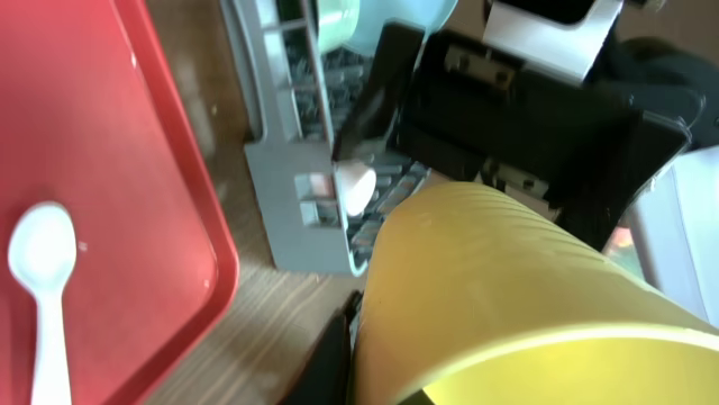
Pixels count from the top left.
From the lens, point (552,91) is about 161 mm away.
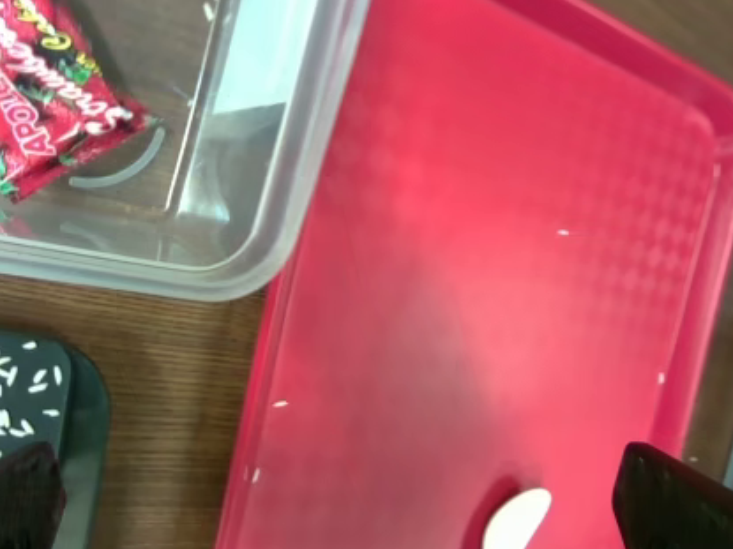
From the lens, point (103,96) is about 174 mm away.
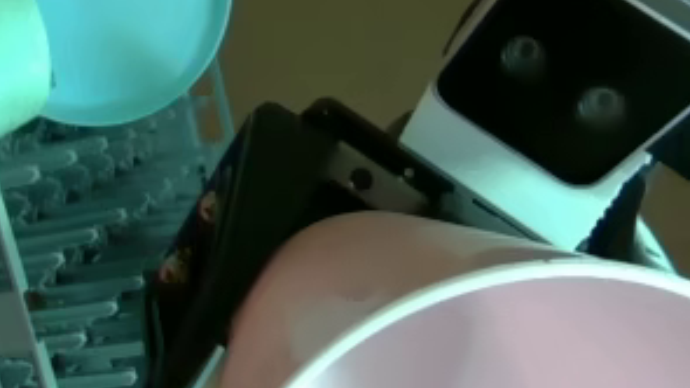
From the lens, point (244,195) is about 159 mm away.
